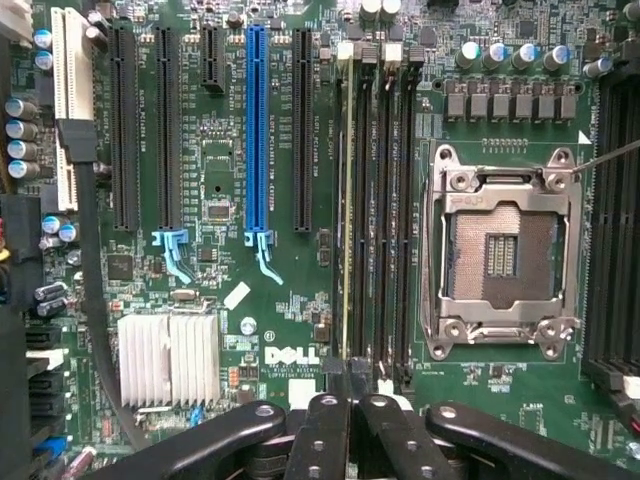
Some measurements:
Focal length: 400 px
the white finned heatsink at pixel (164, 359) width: 5 centimeters
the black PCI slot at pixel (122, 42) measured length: 9 centimeters
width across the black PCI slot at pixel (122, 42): 1 centimeter
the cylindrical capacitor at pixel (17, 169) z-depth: 18 centimeters
